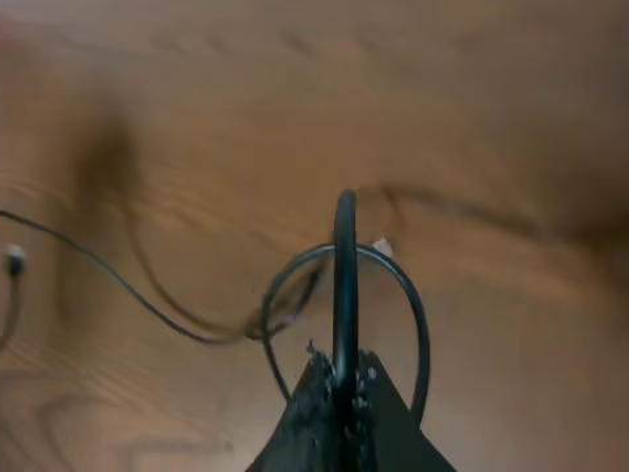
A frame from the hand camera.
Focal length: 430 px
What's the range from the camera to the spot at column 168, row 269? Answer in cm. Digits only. 43.3
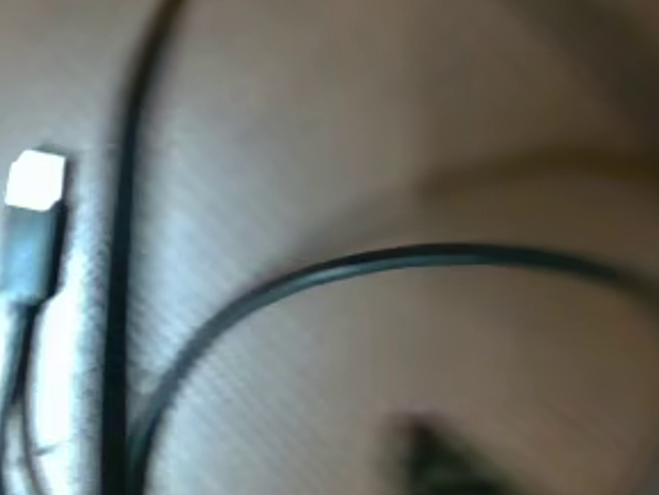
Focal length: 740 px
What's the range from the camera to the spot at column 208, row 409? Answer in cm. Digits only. 20.2
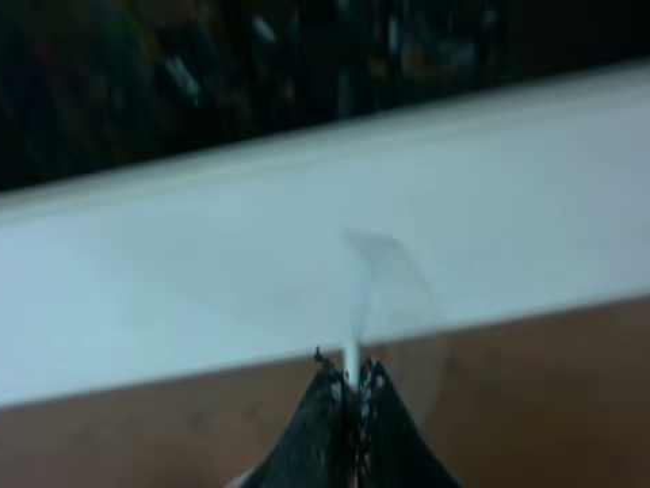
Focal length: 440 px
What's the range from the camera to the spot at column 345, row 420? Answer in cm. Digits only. 7.0
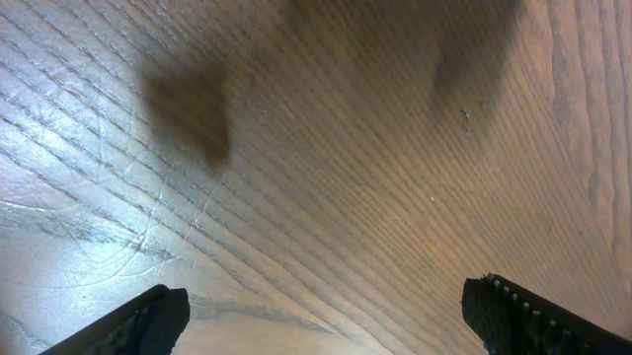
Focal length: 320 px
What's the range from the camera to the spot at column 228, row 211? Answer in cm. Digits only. 13.7
